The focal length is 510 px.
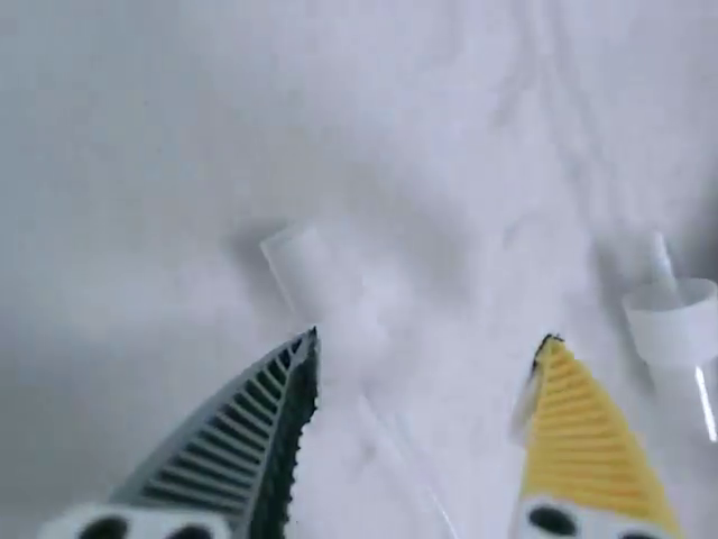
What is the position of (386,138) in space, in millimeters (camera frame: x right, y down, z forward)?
(10, -33, 134)

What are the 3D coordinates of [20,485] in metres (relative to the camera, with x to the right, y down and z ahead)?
(-0.098, 0.066, 0.152)

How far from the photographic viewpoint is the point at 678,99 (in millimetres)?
134

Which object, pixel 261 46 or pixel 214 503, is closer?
pixel 214 503

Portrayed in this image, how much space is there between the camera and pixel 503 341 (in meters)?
0.146

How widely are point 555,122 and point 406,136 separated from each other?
0.129 feet

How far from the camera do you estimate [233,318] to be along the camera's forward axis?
5.62 inches

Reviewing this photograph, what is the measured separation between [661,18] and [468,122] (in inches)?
2.16

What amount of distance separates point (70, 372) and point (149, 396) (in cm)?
2.3

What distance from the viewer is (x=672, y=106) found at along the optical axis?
13.4cm

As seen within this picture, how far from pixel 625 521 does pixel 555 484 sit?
0.011 meters

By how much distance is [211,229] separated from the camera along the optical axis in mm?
138

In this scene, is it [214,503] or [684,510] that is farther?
[684,510]

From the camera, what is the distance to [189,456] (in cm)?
8.8

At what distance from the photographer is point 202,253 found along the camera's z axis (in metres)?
0.139

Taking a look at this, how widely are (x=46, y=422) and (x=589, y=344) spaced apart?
15.8cm

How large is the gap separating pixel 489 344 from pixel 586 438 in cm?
5.6

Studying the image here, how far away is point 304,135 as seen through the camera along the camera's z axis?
13.3 centimetres

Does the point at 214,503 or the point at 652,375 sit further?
the point at 652,375

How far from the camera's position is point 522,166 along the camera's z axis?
13.6 cm

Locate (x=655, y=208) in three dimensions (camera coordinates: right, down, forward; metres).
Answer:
(0.084, -0.015, 0.139)
